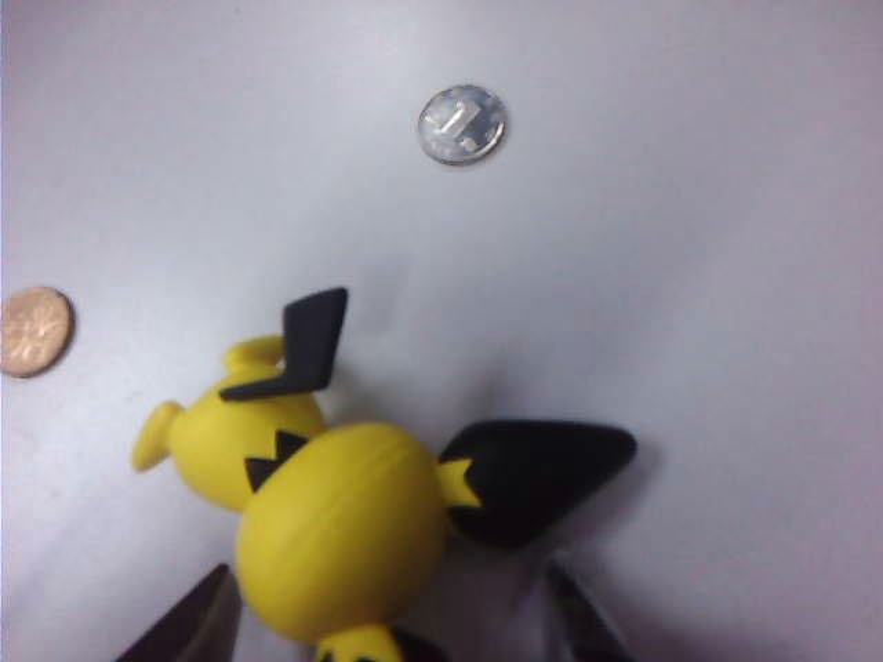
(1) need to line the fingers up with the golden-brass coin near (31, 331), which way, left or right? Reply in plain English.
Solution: The lateral correction needed for the golden-brass coin near (31, 331) is to the left.
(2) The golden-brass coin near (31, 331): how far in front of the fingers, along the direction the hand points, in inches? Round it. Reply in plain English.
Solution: Projected onto the approach axis, the distance from the fingertips to the golden-brass coin near (31, 331) comes to 2 inches.
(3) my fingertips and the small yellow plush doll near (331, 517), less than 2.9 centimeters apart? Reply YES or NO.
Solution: YES
